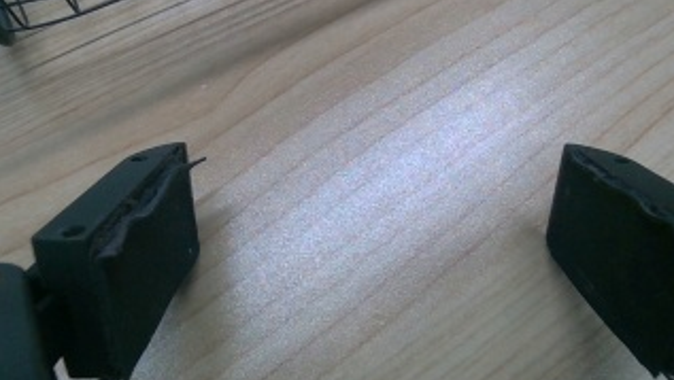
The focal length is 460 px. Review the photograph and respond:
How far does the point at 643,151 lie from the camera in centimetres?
11.4

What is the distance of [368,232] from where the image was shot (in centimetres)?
10.7

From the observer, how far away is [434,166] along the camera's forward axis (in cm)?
11.3

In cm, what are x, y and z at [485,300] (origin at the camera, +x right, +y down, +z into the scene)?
(3.3, 2.4, 10.1)

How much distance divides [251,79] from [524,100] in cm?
7.3

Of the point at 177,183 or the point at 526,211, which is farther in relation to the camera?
the point at 526,211

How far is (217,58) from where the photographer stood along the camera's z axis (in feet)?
0.416

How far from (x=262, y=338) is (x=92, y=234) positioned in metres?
0.047

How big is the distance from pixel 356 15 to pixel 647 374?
11.3 cm

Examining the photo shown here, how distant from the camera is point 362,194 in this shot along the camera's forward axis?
111 mm

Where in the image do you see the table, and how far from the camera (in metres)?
[405,115], 0.119 metres

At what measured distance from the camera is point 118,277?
6.6cm

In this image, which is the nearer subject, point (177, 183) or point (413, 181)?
point (177, 183)

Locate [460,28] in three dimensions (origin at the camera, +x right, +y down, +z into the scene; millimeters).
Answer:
(35, -46, 130)

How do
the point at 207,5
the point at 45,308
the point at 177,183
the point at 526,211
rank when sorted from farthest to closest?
1. the point at 207,5
2. the point at 526,211
3. the point at 177,183
4. the point at 45,308

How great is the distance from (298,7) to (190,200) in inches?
2.85

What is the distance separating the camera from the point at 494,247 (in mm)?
105

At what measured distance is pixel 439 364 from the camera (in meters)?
0.096
